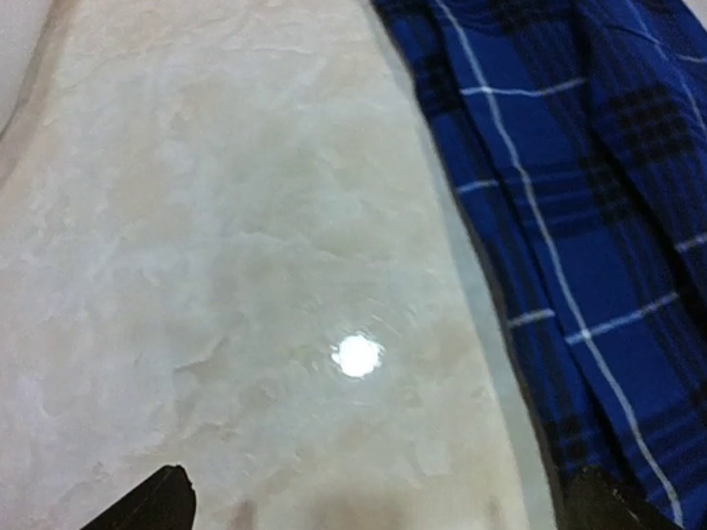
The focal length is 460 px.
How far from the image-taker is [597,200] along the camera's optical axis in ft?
0.656

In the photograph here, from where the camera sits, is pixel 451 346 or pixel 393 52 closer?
pixel 451 346

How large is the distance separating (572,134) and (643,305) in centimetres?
9.3

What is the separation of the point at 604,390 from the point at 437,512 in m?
0.081

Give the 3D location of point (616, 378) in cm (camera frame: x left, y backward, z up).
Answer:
(-10.6, -16.3, -4.6)

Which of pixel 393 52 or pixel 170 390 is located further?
pixel 393 52

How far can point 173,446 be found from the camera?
17.1 centimetres

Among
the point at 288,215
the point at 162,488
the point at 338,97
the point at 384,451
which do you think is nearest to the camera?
the point at 162,488

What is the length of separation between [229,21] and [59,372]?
0.225 m

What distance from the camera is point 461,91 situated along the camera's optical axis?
0.713 feet

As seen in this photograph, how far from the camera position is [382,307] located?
0.193 metres

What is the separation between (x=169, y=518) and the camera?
84mm

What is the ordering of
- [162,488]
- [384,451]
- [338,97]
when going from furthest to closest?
1. [338,97]
2. [384,451]
3. [162,488]

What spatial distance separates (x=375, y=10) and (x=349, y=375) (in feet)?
0.720

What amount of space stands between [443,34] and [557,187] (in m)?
0.102

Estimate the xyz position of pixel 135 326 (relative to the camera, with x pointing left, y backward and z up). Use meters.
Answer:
(0.097, -0.189, -0.027)

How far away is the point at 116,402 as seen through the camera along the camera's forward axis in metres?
0.177

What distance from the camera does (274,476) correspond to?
0.549 ft

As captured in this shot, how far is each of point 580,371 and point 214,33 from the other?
272 mm

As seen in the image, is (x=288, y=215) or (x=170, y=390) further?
(x=288, y=215)

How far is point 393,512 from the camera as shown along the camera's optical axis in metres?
0.162

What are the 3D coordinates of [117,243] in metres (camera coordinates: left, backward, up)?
(0.114, -0.204, 0.010)

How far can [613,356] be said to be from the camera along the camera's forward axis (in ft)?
0.553
